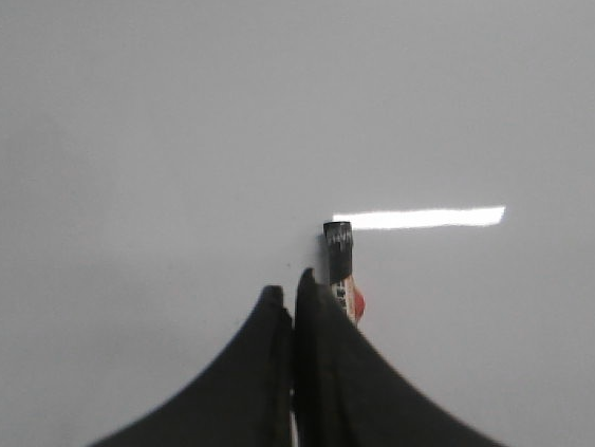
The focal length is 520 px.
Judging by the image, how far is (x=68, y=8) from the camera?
0.419 meters

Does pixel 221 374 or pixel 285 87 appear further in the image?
pixel 285 87

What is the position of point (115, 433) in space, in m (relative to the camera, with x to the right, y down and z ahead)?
(-0.021, 0.024, 0.062)

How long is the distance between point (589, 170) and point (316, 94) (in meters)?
0.225

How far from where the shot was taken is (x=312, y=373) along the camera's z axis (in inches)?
3.66

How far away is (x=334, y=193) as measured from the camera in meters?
0.415

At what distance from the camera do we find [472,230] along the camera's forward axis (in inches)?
16.30

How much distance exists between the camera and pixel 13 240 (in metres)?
0.415

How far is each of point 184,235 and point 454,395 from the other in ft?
0.809

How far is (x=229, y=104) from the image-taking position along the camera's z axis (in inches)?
16.43

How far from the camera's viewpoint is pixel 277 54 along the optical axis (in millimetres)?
418

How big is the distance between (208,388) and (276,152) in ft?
1.144

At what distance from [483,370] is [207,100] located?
0.305 meters

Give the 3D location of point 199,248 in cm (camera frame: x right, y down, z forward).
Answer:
(-7.8, 2.0, 41.5)

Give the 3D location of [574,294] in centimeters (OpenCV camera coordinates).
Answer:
(21.7, 5.5, 41.2)

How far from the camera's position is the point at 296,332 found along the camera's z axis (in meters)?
0.117

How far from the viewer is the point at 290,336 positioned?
113 millimetres

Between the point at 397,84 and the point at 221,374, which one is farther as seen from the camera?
the point at 397,84

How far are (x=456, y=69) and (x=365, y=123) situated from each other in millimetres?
86

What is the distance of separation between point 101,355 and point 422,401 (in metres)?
0.386
